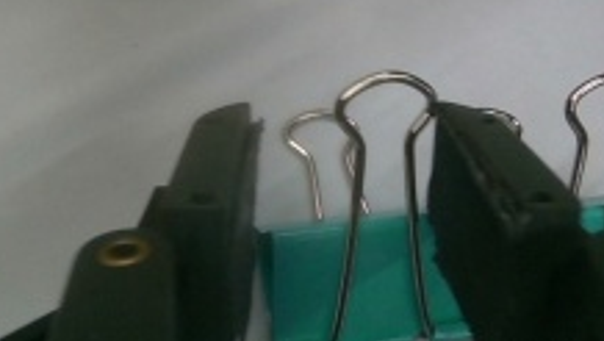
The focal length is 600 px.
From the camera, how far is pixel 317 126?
5.52 inches

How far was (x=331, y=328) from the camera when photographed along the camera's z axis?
0.117 meters

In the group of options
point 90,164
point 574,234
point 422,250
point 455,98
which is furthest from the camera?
point 455,98

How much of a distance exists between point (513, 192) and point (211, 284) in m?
0.039

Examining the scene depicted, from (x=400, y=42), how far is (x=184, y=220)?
103 millimetres

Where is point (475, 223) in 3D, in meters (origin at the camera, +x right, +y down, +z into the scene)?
(0.023, 0.007, 0.083)

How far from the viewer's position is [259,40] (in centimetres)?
14.8

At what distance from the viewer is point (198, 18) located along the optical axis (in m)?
0.147

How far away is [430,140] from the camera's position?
145 millimetres

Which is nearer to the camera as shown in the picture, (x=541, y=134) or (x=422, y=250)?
(x=422, y=250)

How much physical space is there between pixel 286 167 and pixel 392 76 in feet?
0.126

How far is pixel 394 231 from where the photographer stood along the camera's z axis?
0.101 meters

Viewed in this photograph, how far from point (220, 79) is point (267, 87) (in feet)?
0.037

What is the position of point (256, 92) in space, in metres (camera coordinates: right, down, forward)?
(-0.011, -0.019, 0.141)

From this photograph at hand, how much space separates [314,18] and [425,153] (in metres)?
0.045

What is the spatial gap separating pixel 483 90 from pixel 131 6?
92 millimetres

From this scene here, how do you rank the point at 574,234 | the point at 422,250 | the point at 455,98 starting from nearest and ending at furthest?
the point at 574,234 → the point at 422,250 → the point at 455,98

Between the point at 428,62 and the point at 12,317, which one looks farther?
the point at 428,62

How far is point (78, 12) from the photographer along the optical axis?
0.460 feet

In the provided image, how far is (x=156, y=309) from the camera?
2.37 inches

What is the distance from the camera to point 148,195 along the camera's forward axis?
0.125 m

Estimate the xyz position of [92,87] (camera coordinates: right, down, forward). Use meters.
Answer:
(-0.047, -0.019, 0.133)

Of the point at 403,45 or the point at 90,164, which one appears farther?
the point at 403,45
